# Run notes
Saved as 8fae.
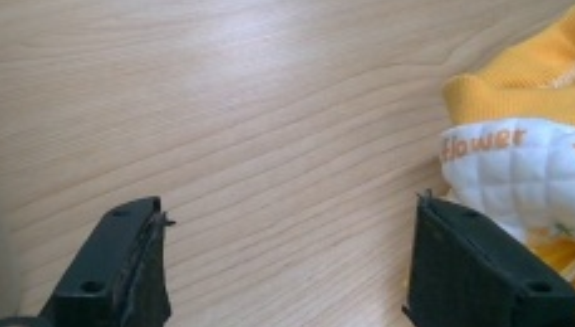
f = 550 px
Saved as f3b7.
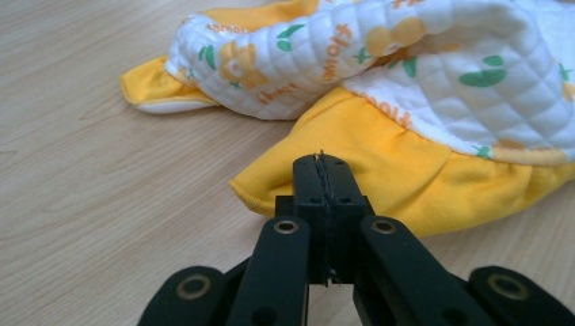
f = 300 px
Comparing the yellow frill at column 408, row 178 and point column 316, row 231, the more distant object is the yellow frill at column 408, row 178.
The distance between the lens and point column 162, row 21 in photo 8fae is 11.9 in.
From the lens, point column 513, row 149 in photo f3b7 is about 5.1 in away.
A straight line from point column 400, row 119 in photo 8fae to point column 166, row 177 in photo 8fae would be 4.6 in long.
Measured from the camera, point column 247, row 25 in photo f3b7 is 8.0 in away.
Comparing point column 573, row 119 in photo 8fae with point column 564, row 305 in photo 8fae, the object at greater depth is point column 573, row 119 in photo 8fae.
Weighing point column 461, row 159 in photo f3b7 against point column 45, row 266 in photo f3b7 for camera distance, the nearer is point column 461, row 159 in photo f3b7.
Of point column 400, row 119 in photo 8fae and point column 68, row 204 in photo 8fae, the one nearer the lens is point column 68, row 204 in photo 8fae.
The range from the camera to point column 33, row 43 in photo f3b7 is 8.9 in.
